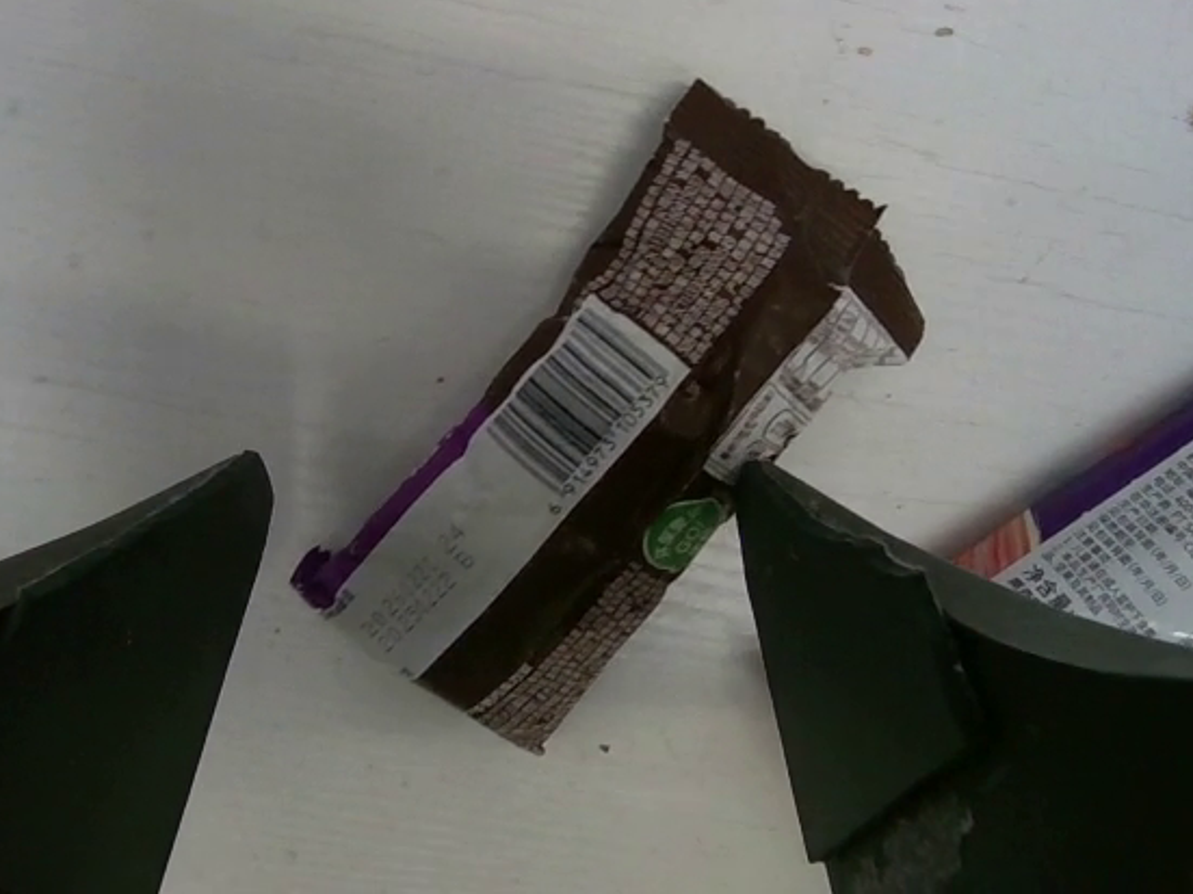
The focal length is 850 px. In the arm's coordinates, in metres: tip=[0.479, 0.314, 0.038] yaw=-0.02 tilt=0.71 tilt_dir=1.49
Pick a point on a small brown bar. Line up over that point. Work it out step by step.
Small brown bar: pixel (624, 429)
Spot straight below the gripper: (501, 481)
Gap right in the picture ≈ 0.020 m
Gap up in the picture ≈ 0.011 m
Picture right, in the arm's axes = (cos(yaw), sin(yaw)) = (cos(-0.02), sin(-0.02)) = (1.000, -0.020)
Picture up, in the arm's axes = (-sin(yaw), cos(yaw)) = (0.020, 1.000)
Move = gap right × picture right + gap up × picture up = 0.020 × (1.000, -0.020) + 0.011 × (0.020, 1.000) = (0.020, 0.011) m
Target = tip + move = (0.479, 0.314) + (0.020, 0.011) = (0.499, 0.325) m
Distance to move = √(0.020² + 0.011²) = 0.023 m
Already lined up (within 0.02 m)? 0.023 ≥ 0.02, so no
